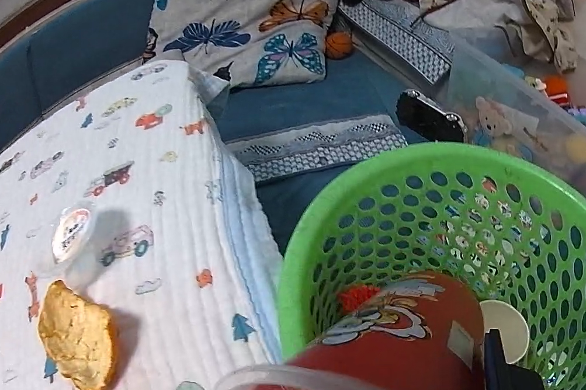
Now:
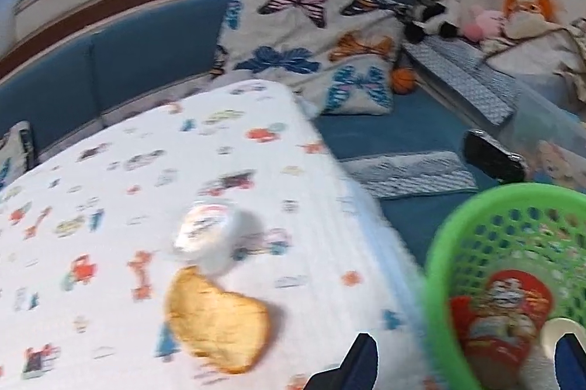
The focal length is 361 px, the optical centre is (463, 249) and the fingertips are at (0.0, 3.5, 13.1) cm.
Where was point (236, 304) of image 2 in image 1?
[99, 317]
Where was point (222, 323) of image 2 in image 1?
[88, 338]
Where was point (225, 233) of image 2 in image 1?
[85, 240]
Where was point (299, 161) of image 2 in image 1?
[177, 145]
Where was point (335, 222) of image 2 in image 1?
[198, 212]
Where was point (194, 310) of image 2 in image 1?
[66, 327]
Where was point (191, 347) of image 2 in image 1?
[61, 368]
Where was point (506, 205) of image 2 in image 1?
[401, 172]
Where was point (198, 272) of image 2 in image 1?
[66, 286]
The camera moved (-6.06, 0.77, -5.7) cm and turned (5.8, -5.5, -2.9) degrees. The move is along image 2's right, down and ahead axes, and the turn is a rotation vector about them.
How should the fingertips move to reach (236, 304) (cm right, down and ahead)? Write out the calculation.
Same point in image 1: (99, 317)
Lens distortion: too large to triangulate
Estimated depth ≈ 20.1 cm
Right of the camera ≈ -14.9 cm
Down from the camera ≈ 3.6 cm
From the fingertips = (right, down, depth) − fingertips = (-14.9, 3.6, 20.1) − (0.0, 3.5, 13.1) = (-14.9, 0.1, 7.0) cm
Between the fingers? no
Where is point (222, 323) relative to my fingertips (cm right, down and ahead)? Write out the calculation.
Same point in image 1: (88, 338)
Lens distortion: too large to triangulate
Estimated depth ≈ 19.4 cm
Right of the camera ≈ -15.8 cm
Down from the camera ≈ 4.8 cm
From the fingertips = (right, down, depth) − fingertips = (-15.8, 4.8, 19.4) − (0.0, 3.5, 13.1) = (-15.8, 1.3, 6.3) cm
Between the fingers? no
